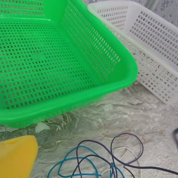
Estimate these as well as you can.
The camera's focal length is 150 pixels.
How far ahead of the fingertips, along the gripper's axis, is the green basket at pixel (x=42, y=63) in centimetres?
about 24.0 centimetres
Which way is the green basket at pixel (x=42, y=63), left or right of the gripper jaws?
left
